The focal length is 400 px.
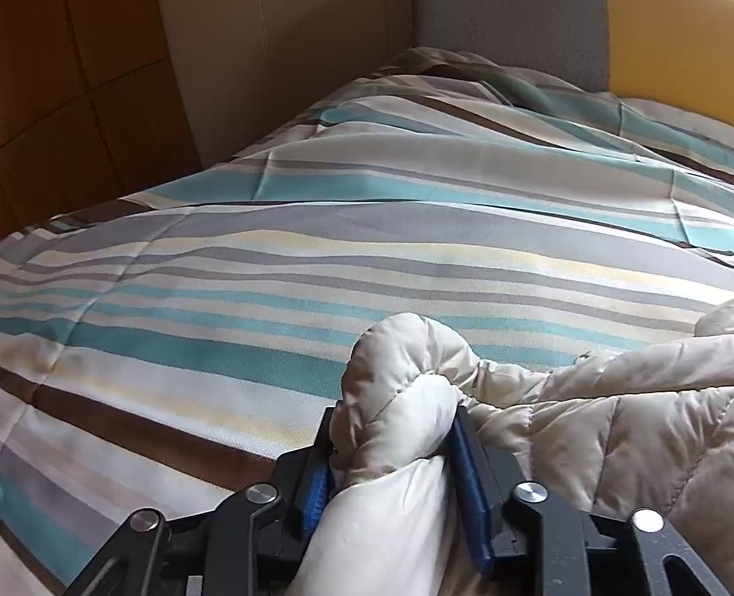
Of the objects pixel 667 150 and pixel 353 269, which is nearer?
pixel 353 269

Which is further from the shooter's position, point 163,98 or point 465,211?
point 163,98

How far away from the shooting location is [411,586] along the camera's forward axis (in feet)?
0.205

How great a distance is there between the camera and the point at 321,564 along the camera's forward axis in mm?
61

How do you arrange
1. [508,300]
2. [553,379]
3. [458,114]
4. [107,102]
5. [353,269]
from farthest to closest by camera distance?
[107,102] → [458,114] → [353,269] → [508,300] → [553,379]

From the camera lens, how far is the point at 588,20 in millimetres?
510

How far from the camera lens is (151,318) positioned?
20.3 cm

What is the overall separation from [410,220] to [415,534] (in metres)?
0.202

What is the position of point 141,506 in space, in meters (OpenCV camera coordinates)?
(-0.092, 0.080, 0.122)

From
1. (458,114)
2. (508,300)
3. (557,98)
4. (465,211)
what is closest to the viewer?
(508,300)

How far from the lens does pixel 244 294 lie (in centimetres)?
20.7

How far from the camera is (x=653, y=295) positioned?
0.173 metres

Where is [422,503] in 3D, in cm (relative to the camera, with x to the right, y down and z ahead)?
(1.2, 4.5, 7.8)

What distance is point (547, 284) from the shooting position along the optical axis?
0.614 ft

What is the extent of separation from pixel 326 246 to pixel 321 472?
161 millimetres

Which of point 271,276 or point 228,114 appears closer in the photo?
point 271,276

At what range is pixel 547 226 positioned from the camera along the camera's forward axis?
230 mm

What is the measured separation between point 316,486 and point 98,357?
6.98 inches

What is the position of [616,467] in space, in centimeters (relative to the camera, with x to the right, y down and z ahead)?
(7.0, 4.7, 8.7)

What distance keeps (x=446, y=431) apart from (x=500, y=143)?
34.6 centimetres

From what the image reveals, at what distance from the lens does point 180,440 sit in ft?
0.467

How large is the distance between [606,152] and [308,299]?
0.474 metres

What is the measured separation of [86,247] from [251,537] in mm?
343
